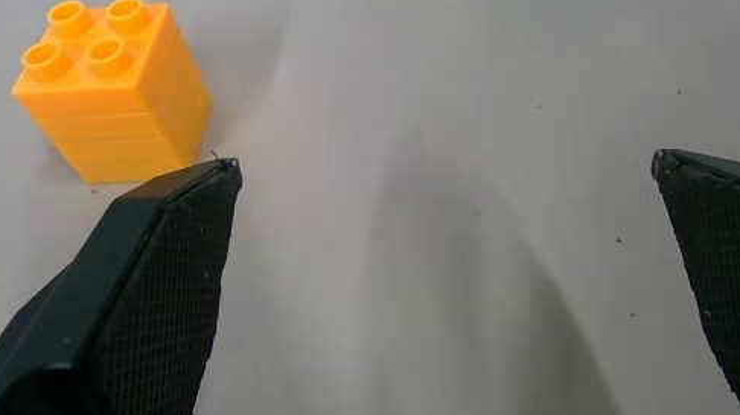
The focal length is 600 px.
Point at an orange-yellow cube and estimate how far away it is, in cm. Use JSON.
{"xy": [111, 87], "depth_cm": 13.5}
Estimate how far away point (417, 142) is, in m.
0.160
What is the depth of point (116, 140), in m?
0.148
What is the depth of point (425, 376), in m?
0.119
